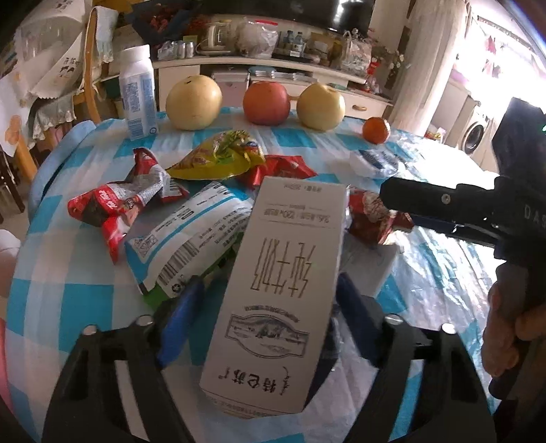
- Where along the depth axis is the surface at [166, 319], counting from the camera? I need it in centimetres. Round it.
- 7 centimetres
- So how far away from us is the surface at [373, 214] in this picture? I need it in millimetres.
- 133 millimetres
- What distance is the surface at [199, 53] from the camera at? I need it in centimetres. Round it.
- 86 centimetres
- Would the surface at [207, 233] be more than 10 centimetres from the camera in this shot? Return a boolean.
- true
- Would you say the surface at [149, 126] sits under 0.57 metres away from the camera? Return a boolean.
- true
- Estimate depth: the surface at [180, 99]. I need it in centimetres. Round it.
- 22 centimetres
